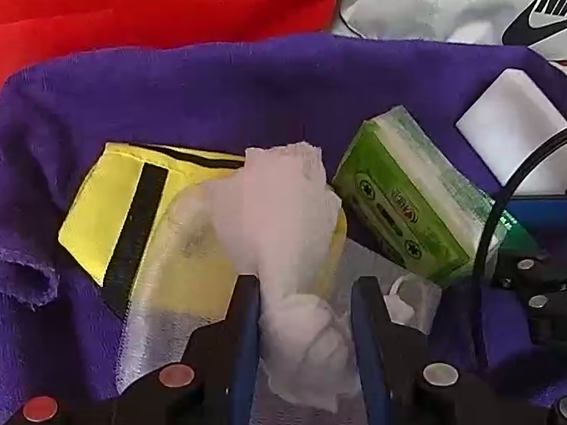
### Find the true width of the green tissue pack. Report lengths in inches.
Around 1.7 inches across.

